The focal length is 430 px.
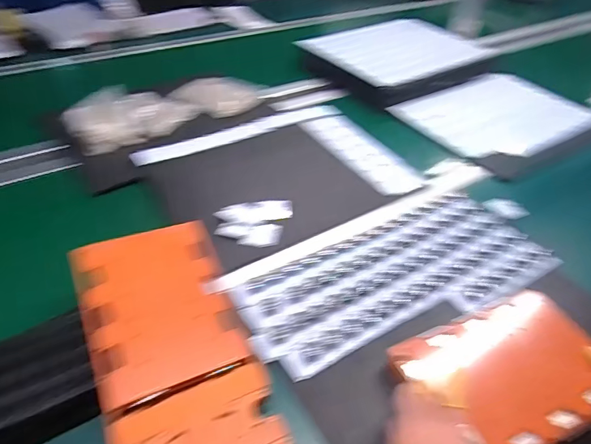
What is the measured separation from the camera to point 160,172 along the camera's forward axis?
0.847m

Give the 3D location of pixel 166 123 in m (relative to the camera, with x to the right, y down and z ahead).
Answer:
(-0.280, -0.212, 0.923)

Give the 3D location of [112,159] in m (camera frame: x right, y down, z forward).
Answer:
(-0.360, -0.122, 0.839)

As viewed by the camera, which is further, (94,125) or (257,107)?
(257,107)

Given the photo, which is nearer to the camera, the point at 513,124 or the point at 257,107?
the point at 257,107

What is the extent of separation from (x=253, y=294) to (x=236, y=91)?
2.048 ft

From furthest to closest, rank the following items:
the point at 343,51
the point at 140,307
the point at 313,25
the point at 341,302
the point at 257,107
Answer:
the point at 313,25 → the point at 343,51 → the point at 257,107 → the point at 341,302 → the point at 140,307

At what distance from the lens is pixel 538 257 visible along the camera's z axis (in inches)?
27.56

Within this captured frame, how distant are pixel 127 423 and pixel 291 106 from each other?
0.811 metres

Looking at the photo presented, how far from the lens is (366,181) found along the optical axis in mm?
846

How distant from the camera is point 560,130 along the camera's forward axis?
112.4cm

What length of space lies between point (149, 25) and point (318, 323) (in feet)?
3.982

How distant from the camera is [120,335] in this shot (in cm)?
50.2

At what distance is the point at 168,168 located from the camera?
848 millimetres

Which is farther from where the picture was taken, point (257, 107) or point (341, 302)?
point (257, 107)

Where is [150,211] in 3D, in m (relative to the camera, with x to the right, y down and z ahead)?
(-0.287, -0.021, 0.847)

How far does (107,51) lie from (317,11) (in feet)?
4.277

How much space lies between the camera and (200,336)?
52.5 cm

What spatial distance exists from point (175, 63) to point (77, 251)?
2.966ft

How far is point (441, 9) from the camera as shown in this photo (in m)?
1.400

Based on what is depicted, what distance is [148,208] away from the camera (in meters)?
0.845

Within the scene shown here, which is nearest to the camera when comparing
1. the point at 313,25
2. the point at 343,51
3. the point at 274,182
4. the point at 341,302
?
the point at 341,302

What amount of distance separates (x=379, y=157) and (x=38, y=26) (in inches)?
43.11
